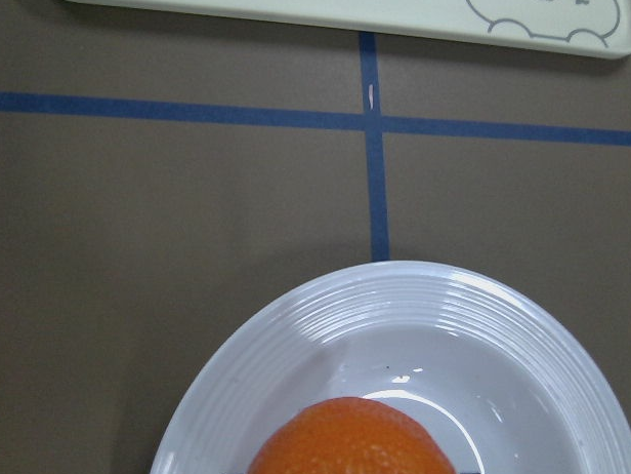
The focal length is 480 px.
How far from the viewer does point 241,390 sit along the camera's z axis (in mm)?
178

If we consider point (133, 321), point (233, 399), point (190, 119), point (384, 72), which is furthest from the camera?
point (384, 72)

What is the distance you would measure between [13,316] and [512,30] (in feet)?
0.940

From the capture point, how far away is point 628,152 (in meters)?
0.266

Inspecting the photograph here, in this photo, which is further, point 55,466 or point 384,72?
point 384,72

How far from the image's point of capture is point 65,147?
21.5 cm

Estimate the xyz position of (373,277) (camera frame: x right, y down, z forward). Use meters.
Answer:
(0.024, 0.017, 0.195)

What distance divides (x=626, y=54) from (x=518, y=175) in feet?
0.357

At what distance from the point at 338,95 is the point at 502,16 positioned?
0.109 m

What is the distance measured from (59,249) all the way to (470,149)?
0.203 metres

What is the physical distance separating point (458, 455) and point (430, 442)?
8.2 cm

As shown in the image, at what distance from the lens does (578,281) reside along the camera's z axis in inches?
9.64

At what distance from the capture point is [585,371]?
0.206m

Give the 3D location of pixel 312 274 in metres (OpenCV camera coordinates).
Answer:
(-0.001, 0.017, 0.222)

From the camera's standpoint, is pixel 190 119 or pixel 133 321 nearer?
pixel 133 321

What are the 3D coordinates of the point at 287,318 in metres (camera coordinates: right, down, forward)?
(-0.011, 0.032, 0.184)

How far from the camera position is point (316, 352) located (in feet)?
0.626

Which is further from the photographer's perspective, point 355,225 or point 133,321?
point 355,225

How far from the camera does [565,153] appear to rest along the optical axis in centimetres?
25.9

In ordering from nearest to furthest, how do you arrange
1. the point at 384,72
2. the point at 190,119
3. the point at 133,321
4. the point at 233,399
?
the point at 233,399 → the point at 133,321 → the point at 190,119 → the point at 384,72

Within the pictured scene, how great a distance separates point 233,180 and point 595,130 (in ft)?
0.663

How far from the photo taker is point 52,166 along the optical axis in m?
0.212

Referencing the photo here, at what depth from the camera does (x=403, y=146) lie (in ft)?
0.796
